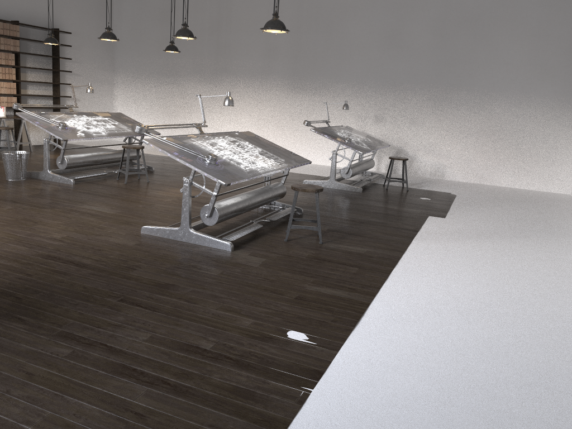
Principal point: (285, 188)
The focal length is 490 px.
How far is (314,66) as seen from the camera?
10376mm

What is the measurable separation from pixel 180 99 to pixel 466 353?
10115 mm

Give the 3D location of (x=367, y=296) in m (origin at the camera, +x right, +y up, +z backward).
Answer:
(0.58, -0.77, -3.52)

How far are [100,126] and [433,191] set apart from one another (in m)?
5.37

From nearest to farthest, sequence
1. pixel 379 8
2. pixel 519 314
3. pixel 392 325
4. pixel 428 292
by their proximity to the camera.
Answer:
pixel 392 325
pixel 519 314
pixel 428 292
pixel 379 8

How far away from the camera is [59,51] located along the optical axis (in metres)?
10.6

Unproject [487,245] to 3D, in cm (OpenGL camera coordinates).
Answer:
(208, -59, -510)

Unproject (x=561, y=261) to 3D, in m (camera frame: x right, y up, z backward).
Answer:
(2.62, -0.69, -4.71)

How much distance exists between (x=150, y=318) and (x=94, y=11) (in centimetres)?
1063

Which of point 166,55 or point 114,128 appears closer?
point 114,128

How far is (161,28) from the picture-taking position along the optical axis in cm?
1171

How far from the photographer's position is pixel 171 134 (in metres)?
12.0

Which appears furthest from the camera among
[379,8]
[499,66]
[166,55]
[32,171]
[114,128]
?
[166,55]

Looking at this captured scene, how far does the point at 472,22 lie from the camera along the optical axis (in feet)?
29.8

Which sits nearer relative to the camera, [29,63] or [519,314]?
[519,314]

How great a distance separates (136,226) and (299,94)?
21.0 ft

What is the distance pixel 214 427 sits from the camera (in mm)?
2034

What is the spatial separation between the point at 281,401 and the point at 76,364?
40.5 inches

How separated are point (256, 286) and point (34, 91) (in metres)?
8.95

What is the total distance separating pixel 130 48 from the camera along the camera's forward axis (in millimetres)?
12121

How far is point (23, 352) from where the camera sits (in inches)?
98.1

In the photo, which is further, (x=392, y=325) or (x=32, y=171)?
(x=32, y=171)

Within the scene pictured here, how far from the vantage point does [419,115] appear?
969cm
